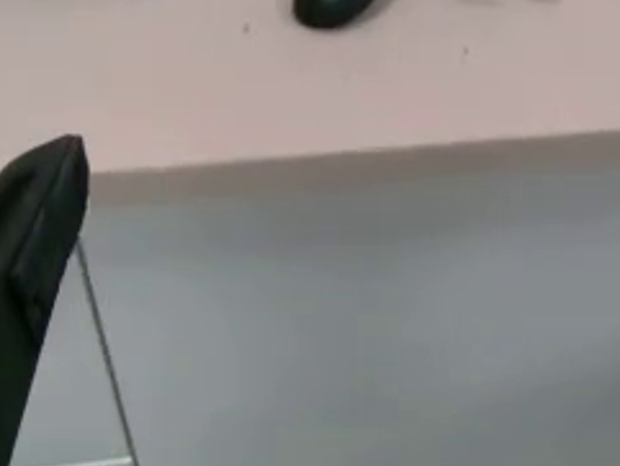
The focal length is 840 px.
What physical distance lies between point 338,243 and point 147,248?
0.272ft

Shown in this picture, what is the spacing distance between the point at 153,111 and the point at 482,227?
0.16m

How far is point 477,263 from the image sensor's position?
40.5cm

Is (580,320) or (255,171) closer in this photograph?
(255,171)

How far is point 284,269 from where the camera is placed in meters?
0.39

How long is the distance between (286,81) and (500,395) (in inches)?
9.85

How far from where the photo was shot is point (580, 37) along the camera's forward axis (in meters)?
0.39

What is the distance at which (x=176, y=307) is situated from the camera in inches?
15.54

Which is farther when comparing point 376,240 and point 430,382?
point 430,382

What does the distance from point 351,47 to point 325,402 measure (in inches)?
8.06

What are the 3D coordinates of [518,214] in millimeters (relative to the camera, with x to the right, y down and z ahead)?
(96, -9, 381)

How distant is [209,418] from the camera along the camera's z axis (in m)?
0.47

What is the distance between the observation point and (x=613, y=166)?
342 millimetres

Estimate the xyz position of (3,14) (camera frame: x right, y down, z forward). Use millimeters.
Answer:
(-140, -101, 391)

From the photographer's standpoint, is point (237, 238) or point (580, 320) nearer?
point (237, 238)

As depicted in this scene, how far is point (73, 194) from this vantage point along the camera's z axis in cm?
12.3

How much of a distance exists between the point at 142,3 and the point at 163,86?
0.223ft

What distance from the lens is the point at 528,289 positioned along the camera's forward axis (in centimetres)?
42.8

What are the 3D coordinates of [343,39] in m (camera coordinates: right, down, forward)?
(0.015, -0.088, 0.379)

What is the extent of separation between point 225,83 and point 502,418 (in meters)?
0.29

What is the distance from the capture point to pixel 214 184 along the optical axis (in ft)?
1.05
